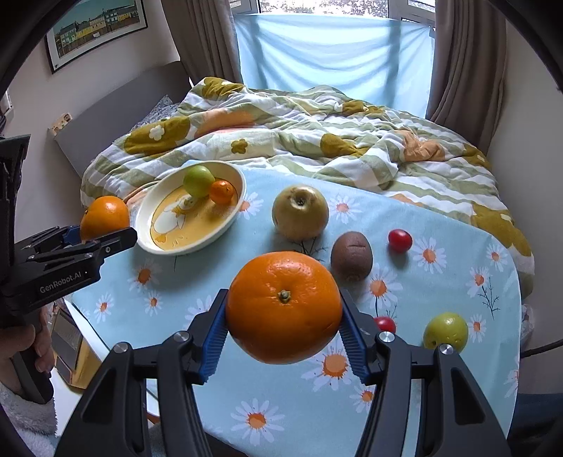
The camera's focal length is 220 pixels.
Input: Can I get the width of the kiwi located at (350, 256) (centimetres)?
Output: 4.8
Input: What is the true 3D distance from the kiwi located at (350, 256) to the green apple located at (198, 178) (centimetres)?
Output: 25.2
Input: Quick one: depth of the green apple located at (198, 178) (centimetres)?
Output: 31.3
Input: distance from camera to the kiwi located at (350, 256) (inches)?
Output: 8.9
